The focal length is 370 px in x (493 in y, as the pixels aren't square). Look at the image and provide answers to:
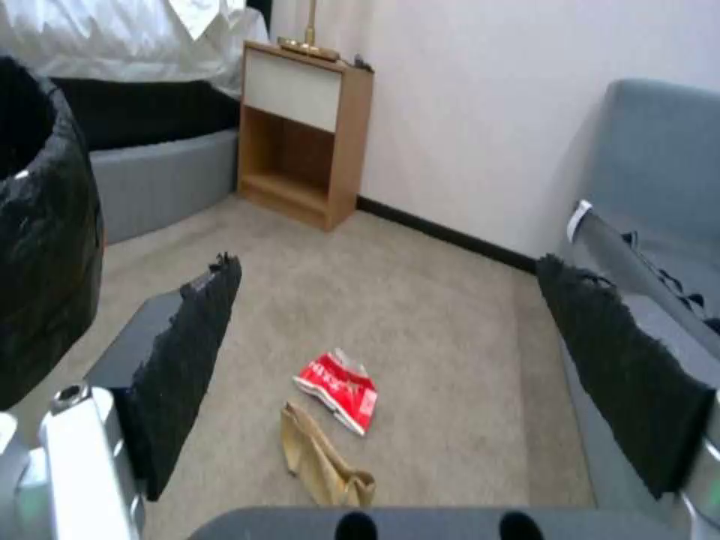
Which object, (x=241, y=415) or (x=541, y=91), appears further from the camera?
(x=541, y=91)

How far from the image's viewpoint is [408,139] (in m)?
1.494

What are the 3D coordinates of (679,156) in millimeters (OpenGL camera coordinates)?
(944, 253, -1077)

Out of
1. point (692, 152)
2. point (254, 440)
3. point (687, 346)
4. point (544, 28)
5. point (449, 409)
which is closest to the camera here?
point (687, 346)

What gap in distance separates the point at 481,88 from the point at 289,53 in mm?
704

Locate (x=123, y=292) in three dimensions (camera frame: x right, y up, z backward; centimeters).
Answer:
(-54.8, -3.8, -84.4)

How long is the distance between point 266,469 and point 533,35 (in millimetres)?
1329

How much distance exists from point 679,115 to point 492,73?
564 millimetres

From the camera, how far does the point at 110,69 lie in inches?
35.46

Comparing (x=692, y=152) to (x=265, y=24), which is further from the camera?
(x=265, y=24)

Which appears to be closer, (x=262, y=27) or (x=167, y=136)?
(x=167, y=136)

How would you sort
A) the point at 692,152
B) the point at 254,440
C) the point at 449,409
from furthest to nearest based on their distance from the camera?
1. the point at 692,152
2. the point at 449,409
3. the point at 254,440

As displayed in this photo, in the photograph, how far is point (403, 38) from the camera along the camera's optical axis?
141.9cm

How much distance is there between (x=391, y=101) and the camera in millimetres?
1486

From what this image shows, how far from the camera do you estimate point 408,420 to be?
2.349 ft

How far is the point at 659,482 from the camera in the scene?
0.080 m

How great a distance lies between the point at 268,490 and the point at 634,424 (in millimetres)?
555

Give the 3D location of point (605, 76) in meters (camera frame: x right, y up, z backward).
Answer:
(0.826, 0.491, -1.226)

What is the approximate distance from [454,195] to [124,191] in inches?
44.48

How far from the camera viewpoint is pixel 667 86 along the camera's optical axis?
1.084 m

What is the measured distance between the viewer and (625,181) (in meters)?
1.134

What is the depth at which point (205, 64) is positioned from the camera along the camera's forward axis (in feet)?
3.779

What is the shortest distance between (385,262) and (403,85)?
0.574 m
